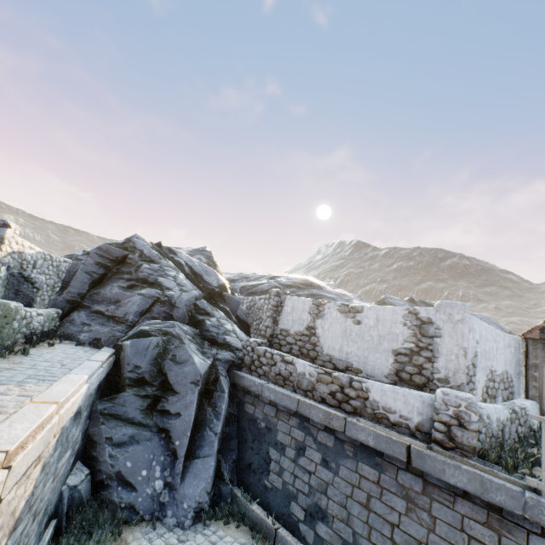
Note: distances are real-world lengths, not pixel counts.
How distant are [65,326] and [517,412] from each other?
14808mm

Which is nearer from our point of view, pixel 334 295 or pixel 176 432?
pixel 176 432

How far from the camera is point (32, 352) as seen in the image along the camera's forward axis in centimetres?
707

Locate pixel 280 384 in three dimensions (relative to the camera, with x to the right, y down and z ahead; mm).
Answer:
(254, 3512, 8547)

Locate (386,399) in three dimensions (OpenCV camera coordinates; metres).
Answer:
(2.67, 2.99, 6.41)

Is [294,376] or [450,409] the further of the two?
[294,376]

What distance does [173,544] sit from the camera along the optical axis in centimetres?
608

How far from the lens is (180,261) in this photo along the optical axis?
498 inches

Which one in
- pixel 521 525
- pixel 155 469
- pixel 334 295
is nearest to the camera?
pixel 521 525

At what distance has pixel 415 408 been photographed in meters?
5.96

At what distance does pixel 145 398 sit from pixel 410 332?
767 cm

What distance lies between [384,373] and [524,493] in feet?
11.0

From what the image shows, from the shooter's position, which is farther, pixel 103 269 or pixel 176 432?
pixel 103 269

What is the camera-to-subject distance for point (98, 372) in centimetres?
648

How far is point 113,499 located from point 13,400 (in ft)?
13.9

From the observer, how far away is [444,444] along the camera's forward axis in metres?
5.37

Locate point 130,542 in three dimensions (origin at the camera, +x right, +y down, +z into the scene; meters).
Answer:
(-3.08, 5.88, 5.92)

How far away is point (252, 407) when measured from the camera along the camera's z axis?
8773 mm

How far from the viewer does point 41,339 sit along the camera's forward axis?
8508 millimetres

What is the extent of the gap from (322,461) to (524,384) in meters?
8.06

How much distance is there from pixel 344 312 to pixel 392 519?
4.91 meters

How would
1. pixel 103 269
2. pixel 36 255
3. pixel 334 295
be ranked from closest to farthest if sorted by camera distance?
pixel 36 255, pixel 103 269, pixel 334 295

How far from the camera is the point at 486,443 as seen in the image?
230 inches
